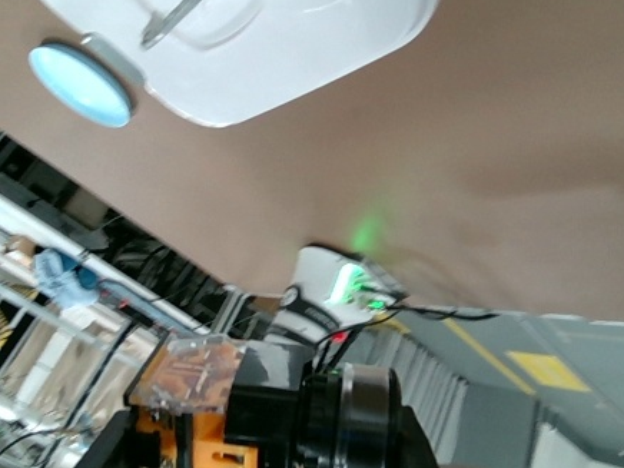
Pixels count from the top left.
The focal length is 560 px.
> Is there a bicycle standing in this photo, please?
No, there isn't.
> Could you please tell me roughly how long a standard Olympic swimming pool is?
About 50 metres.
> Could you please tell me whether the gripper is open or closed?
I'm sorry, but it isn't clear from this view whether the gripper is open or closed.
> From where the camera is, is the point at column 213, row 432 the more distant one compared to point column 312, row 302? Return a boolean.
False
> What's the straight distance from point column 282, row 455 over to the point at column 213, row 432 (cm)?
Roughly 1.7 centimetres in a straight line.
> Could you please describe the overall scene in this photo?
The photo is a tilted view of an indoor workspace, with a broad brownish surface filling much of the upper part and a white tray-like object and a round light blue item at the top. Along the bottom there is black and orange equipment, with a white device showing a bright green light behind it. Metal framing, cables and assorted clutter can be seen on the left, and a grey floor with yellow markings is on the right.
